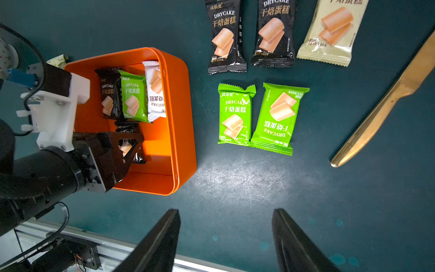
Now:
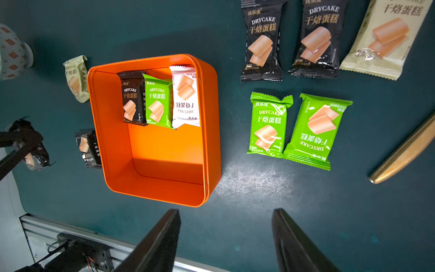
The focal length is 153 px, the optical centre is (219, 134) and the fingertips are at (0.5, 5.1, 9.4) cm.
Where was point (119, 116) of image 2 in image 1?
[98, 112]
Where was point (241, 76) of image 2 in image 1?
[209, 68]
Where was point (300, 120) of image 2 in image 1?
[263, 108]
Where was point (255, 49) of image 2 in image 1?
[219, 42]
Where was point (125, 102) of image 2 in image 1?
[103, 98]
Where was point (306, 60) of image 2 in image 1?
[264, 50]
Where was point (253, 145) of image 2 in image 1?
[222, 135]
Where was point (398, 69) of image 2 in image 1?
[348, 55]
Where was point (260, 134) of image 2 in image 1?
[227, 123]
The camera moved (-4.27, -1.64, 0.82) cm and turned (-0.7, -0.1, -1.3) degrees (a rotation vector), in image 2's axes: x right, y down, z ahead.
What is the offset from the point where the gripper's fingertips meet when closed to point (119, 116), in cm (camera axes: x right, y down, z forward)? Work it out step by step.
In image 1: (98, 112)
Lens distortion: small
With the camera's turn undone = (98, 112) rotated by (0.7, 0.1, 1.3) degrees = (99, 107)
Disparity in x = 99 - 119 = -20 px
Pixels from centre = 99 - 219 = -120 px
Depth = (focal length * move right - pixels from centre * move ahead) / disparity = (153 * (-4.27) - (-120) * 0.82) / (-20) = (-653.31 - (-98.4)) / (-20) = -554.91 / (-20) = 27.7 cm
Right of the camera ≈ -18.2 cm
Down from the camera ≈ -3.0 cm
Offset = (right, down, depth) - fingertips = (-18.2, -3.0, 27.7) - (0.5, 5.1, 9.4) = (-18.7, -8.1, 18.3) cm
Between the fingers? no
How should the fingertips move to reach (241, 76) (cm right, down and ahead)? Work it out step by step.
In image 1: (209, 68)
Lens distortion: small
With the camera's turn undone = (209, 68) rotated by (0.7, 0.1, 1.3) degrees = (211, 66)
Disparity in x = 211 - 241 = -30 px
Pixels from centre = 211 - 219 = -8 px
Depth = (focal length * move right - pixels from centre * move ahead) / disparity = (153 * (-4.27) - (-8) * 0.82) / (-30) = (-653.31 - (-6.56)) / (-30) = -646.75 / (-30) = 21.6 cm
Right of the camera ≈ 3.1 cm
Down from the camera ≈ -7.6 cm
Offset = (right, down, depth) - fingertips = (3.1, -7.6, 21.6) - (0.5, 5.1, 9.4) = (2.6, -12.7, 12.2) cm
Between the fingers? no
